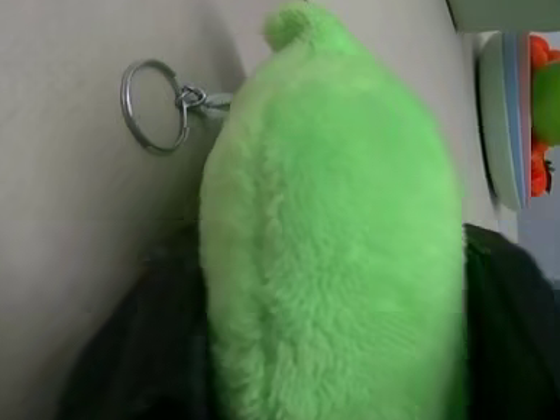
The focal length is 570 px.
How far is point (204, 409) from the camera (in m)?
0.07
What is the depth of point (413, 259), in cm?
7.1
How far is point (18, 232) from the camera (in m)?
0.07
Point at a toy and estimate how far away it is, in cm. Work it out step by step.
Location: (332, 229)
Edges: (207, 281), (462, 265)
Span in pixels = sqrt((462 - 207)**2 + (281 - 265)**2) = 256 px
Physical span ~ 3.3 cm
Distance = focal length * physical span / span in pixels = 570 * 3.3 / 256 = 7.3 cm
